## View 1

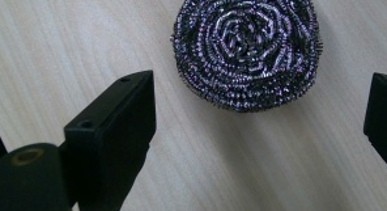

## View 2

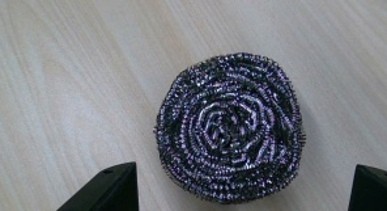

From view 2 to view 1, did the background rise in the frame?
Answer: Yes.
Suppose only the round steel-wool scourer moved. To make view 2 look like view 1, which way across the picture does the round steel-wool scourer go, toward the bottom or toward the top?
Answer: Toward the top.
